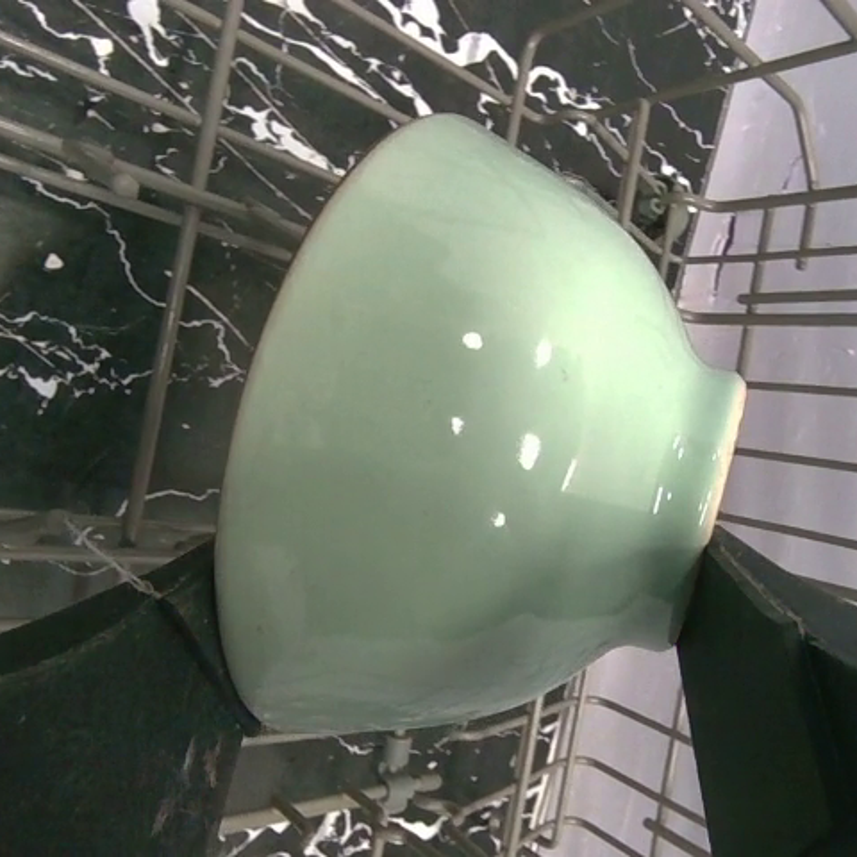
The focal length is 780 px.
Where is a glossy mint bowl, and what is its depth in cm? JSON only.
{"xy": [486, 436], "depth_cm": 10.3}
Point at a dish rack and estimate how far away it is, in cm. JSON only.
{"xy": [659, 206], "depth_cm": 41.4}
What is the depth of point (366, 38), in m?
0.289
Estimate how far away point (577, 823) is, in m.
0.371
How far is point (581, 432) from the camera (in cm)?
10.8
